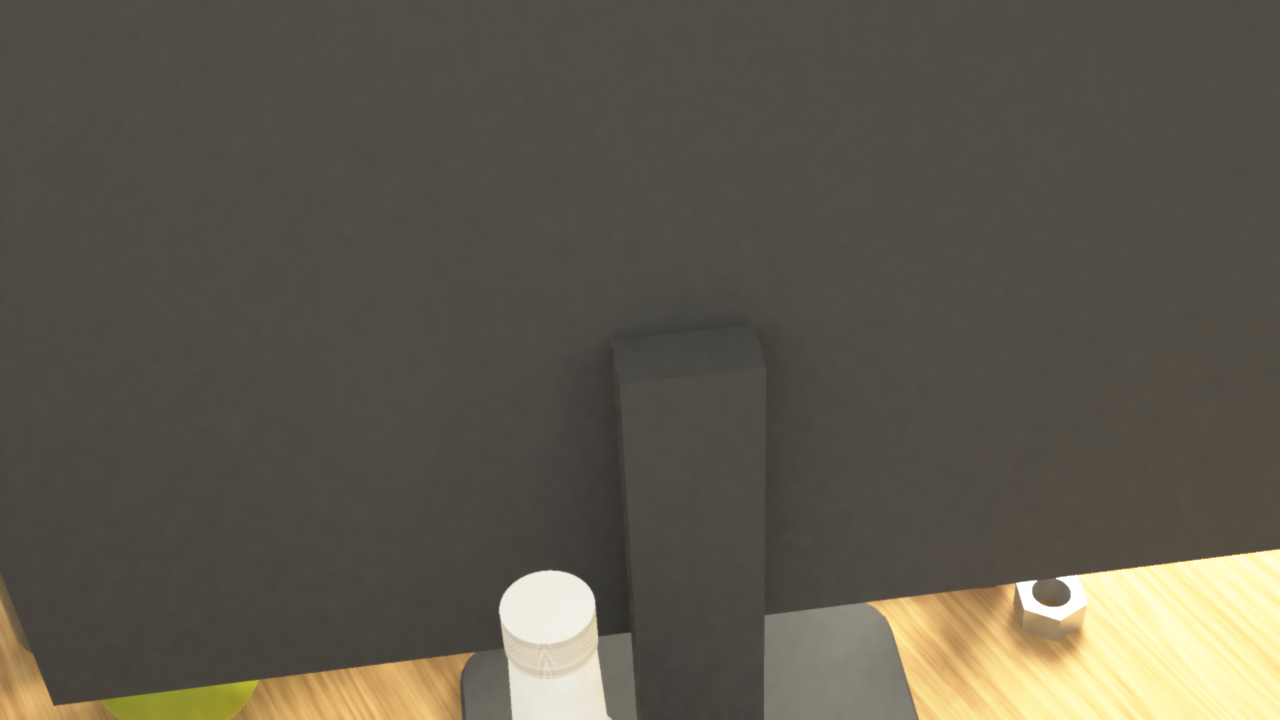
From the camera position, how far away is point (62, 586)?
76.2 centimetres

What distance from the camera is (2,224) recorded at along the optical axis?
0.642 meters

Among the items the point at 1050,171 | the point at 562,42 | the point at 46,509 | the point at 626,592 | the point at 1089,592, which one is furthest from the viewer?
the point at 1089,592

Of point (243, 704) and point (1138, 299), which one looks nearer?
point (1138, 299)

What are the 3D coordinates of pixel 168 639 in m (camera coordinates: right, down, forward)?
(-0.199, 0.118, 0.791)

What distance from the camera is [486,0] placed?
60.9 cm

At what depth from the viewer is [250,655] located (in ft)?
2.641

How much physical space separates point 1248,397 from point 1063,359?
9.0 cm

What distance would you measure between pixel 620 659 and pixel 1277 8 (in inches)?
18.09

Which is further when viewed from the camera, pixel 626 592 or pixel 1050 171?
pixel 626 592

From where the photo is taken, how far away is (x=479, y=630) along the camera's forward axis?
81.3cm

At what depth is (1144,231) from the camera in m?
0.712

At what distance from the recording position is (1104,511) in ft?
2.675

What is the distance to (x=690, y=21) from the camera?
24.59 inches

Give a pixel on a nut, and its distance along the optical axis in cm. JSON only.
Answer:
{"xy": [1050, 617], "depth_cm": 94.0}

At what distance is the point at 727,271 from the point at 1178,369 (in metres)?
0.201

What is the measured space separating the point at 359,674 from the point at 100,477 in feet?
0.862

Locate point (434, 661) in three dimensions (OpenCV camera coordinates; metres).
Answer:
(-0.105, 0.154, 0.957)
